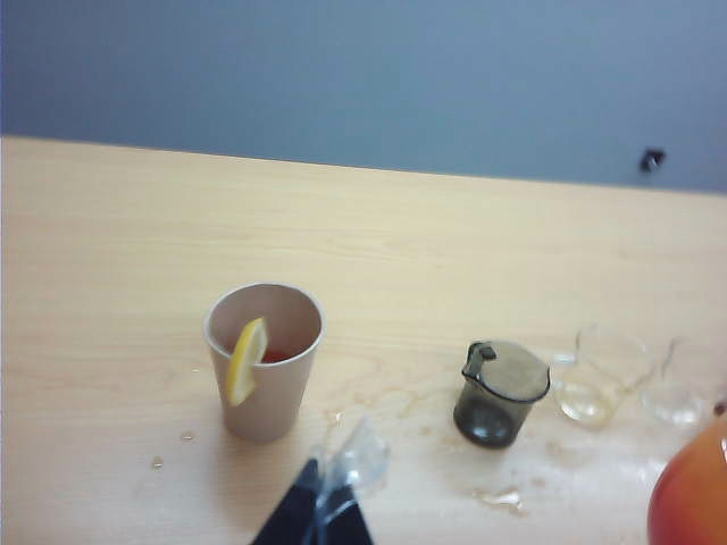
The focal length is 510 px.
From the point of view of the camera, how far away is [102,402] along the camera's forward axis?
367 millimetres

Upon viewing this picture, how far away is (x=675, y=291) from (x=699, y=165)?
6.495 ft

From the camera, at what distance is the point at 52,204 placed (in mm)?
542

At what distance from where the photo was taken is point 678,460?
0.687 ft

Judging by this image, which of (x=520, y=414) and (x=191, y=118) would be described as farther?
(x=191, y=118)

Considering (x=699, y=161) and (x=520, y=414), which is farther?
(x=699, y=161)

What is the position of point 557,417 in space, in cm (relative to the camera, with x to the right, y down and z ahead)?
(15.0, 11.7, 42.2)

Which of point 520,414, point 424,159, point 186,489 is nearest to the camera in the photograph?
point 186,489

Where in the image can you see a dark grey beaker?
(500, 394)

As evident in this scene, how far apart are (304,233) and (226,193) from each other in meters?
0.118

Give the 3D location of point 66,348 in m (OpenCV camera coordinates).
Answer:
(-0.236, 0.057, 0.400)

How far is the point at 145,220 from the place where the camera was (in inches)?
21.52

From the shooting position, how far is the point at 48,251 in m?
0.483

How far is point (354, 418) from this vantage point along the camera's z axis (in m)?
0.389

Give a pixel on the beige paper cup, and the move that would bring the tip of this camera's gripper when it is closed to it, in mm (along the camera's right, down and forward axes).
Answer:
(266,375), offset (-54, 22, 211)

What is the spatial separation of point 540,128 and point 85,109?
154.8cm

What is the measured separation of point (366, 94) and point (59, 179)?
125.3cm

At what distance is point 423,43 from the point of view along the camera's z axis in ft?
5.345

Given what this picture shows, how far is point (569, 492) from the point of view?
1.211 feet

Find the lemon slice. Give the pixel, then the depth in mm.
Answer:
[244,361], 278 mm
